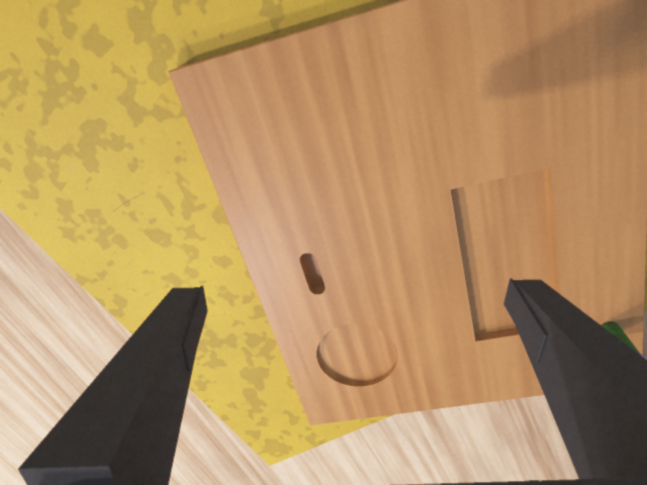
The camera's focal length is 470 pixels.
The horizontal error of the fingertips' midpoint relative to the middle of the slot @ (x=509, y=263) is 2.7 in.
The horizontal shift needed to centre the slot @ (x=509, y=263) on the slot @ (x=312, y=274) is 3.2 in.
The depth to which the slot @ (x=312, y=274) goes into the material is 0.3 in.
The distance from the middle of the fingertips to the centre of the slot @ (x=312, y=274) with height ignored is 1.8 in.
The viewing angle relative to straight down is 28 deg.
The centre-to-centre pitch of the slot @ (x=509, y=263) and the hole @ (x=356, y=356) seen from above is 3.2 in.
